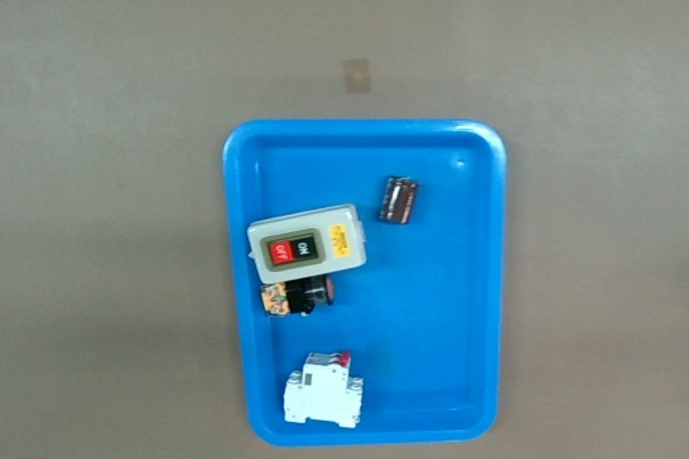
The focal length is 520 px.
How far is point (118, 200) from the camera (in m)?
0.50
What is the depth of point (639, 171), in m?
0.52
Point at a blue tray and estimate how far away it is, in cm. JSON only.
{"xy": [417, 313], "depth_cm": 55.1}
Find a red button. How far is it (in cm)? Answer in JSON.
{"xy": [280, 248], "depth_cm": 46.8}
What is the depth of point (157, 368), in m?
0.55
